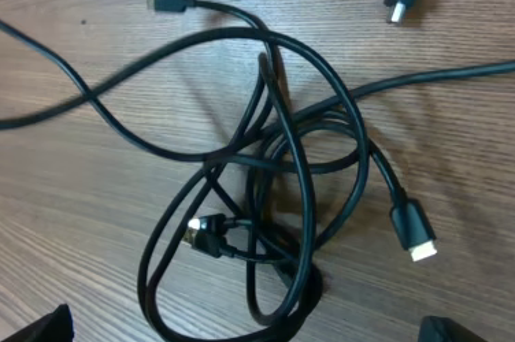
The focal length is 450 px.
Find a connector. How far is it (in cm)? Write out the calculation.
Location: (411, 223)
Edge pixels: (403, 206), (426, 257)
Size in the image = √((426 − 403)² + (257 − 206)²) = 56 px
Real size ≈ 2.9 cm
Distance from the camera = focal length × real size / size in the image = 450 × 2.9 / 56 = 23.3 cm
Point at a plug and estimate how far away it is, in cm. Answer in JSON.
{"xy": [167, 0], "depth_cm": 33.5}
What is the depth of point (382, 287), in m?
0.257
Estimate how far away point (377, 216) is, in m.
0.258
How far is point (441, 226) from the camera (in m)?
0.239
